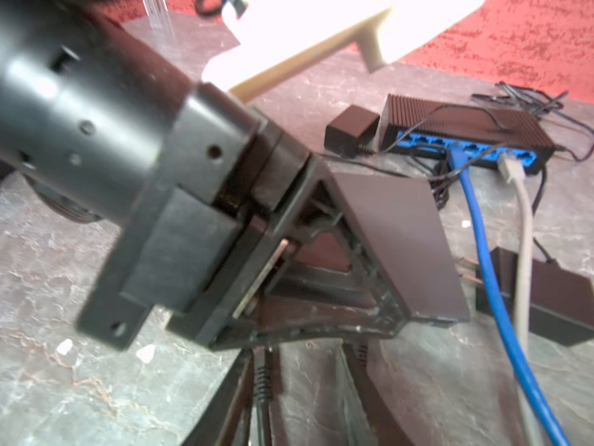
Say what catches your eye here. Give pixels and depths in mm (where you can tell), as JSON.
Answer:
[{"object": "blue cable", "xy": [488, 270]}, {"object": "grey cable", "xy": [525, 239]}, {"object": "network switch", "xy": [480, 123], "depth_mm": 238}]

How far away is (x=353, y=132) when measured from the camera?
23.4 centimetres

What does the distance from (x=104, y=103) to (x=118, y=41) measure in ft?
0.076

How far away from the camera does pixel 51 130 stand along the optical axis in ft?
0.215

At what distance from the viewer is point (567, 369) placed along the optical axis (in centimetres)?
14.7

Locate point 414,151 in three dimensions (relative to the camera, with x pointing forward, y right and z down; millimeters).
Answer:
(245, 114, -66)

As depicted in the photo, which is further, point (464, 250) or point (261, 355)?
point (464, 250)

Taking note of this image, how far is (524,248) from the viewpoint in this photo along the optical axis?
156mm

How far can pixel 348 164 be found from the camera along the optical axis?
0.811ft

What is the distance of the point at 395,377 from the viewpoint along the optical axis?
0.467 ft

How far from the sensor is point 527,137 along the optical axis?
0.225 metres

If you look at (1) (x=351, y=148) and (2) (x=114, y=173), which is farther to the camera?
(1) (x=351, y=148)

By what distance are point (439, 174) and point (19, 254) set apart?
337mm

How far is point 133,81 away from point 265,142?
0.044 m

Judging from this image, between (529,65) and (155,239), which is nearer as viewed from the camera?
(155,239)

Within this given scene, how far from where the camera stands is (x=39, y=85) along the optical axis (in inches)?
2.49

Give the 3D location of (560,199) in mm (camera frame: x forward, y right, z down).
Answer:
(225, 232, -20)

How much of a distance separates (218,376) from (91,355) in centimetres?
7.6
